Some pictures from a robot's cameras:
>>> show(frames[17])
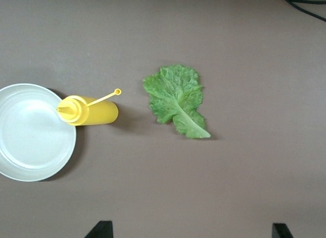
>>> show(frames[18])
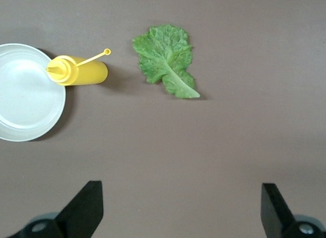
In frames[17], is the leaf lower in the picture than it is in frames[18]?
yes
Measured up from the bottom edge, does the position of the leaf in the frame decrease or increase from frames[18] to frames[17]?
decrease
